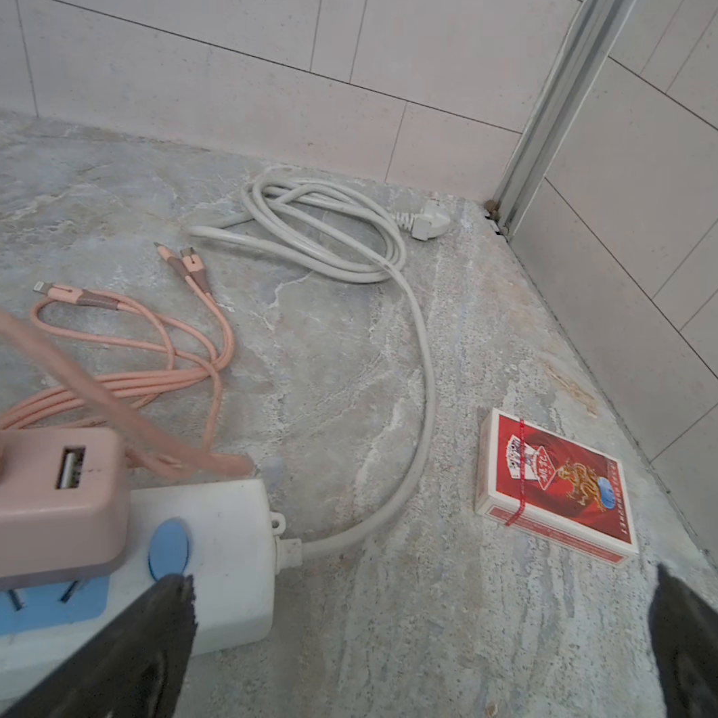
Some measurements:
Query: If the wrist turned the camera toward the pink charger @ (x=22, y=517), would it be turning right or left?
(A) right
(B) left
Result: B
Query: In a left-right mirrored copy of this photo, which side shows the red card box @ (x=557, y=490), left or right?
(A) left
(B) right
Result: A
